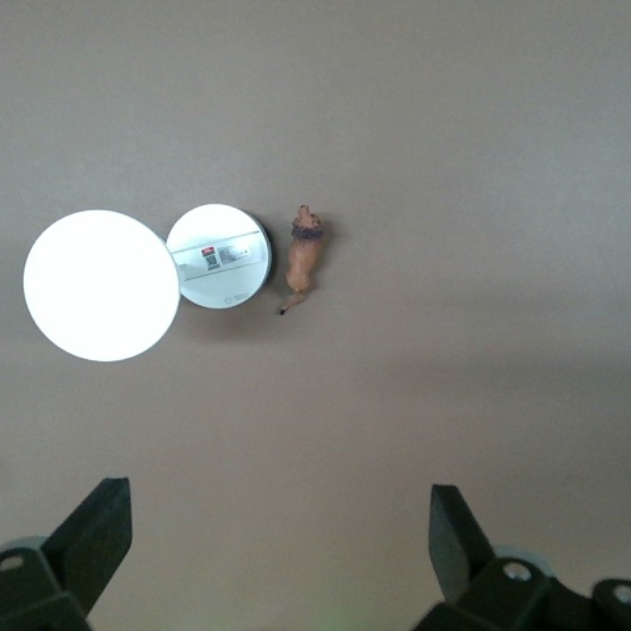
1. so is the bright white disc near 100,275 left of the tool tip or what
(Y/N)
Y
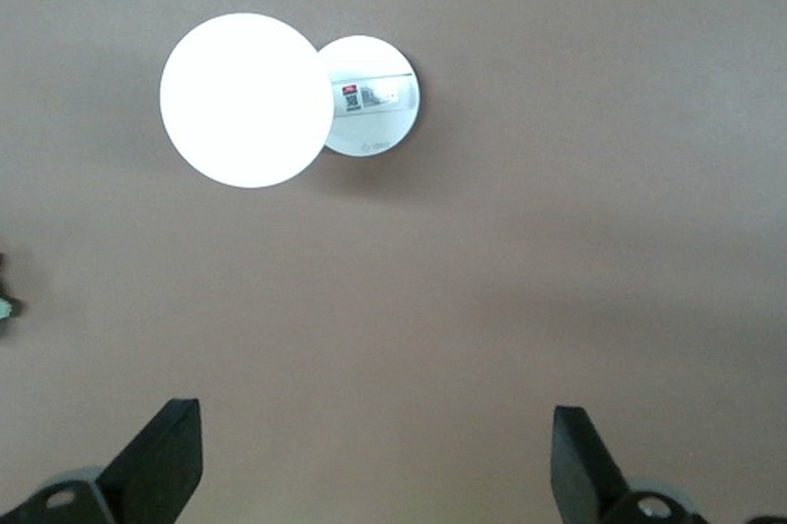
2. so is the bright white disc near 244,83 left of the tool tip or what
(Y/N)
Y
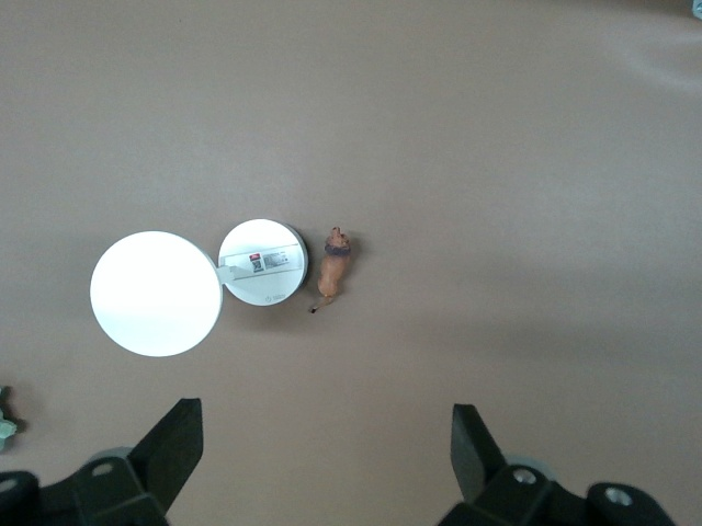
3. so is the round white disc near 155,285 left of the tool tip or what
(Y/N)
Y
